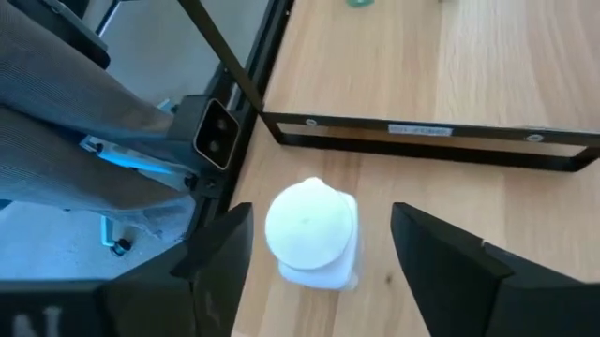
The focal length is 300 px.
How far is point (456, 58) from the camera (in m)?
0.19
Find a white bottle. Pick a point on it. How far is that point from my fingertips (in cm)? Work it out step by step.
Where the fingertips would meet: pixel (328, 216), depth ≈ 10.9 cm
White bottle: pixel (311, 226), depth ≈ 13.0 cm
Forward = object depth − fingertip depth = 13.0 − 10.9 = 2.1 cm
Right of the fingertips ≈ -0.5 cm
Down from the fingertips ≈ 0.8 cm
Straight-line distance = √(forward² + right² + down²) = √(2.1² + (-0.5)² + 0.8²) = 2.3 cm
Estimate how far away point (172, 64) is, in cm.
156.5
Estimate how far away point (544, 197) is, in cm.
18.6
